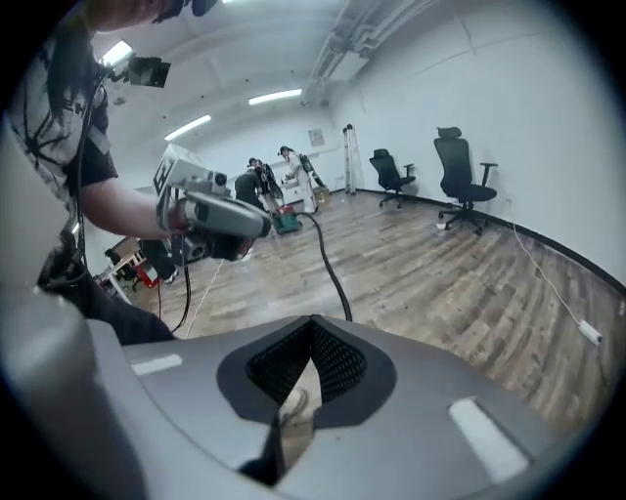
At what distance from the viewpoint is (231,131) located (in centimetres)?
346.1

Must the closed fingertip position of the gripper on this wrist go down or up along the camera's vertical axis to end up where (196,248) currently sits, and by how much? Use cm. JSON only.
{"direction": "up", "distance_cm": 4.7}

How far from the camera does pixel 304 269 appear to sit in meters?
1.461

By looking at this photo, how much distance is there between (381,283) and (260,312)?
0.961 metres

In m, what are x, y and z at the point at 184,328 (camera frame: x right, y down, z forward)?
(-1.193, 0.799, 1.007)

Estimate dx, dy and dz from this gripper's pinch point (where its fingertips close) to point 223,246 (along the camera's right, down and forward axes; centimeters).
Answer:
(-10.2, -4.9, 5.9)

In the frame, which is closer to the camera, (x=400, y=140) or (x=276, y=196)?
(x=400, y=140)

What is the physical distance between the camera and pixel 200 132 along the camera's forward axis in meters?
3.138

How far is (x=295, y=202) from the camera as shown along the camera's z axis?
4965 mm

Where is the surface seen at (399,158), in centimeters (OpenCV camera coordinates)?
(169.4, -164.6, 239.0)

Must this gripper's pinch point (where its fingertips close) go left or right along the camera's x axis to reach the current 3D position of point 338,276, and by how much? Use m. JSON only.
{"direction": "right", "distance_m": 0.234}

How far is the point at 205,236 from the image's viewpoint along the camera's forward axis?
0.526 feet

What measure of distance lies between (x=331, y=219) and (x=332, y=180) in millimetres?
2958

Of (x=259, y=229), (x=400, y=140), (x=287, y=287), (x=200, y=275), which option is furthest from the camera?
(x=400, y=140)

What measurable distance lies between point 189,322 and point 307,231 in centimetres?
193.0

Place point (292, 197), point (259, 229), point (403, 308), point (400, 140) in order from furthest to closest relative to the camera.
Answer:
point (292, 197) → point (400, 140) → point (403, 308) → point (259, 229)

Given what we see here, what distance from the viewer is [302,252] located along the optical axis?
1.779 m

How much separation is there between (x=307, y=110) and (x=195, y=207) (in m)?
5.529

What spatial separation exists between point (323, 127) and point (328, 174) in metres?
1.594

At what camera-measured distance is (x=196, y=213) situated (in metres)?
0.135

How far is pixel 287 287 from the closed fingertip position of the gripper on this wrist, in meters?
1.238

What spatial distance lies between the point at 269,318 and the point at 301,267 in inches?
24.72

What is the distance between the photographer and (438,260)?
3.331 ft

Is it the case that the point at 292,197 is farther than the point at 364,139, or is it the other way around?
the point at 292,197

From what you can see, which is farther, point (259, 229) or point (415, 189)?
point (415, 189)

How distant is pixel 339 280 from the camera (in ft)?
3.850

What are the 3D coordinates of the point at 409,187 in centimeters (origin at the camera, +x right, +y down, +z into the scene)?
(188.0, -109.3, 245.8)
